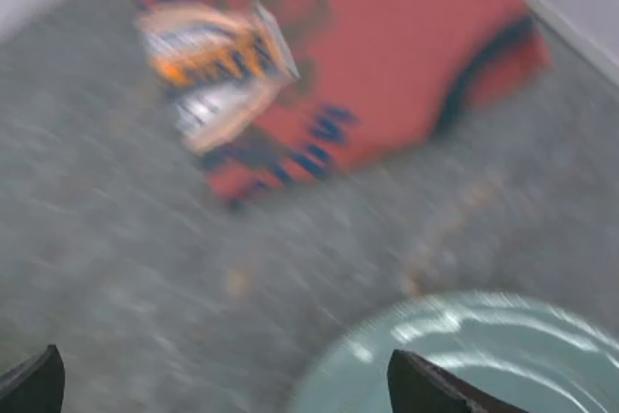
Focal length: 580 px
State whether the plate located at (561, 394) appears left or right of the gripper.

Right

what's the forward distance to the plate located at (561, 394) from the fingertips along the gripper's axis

72 millimeters

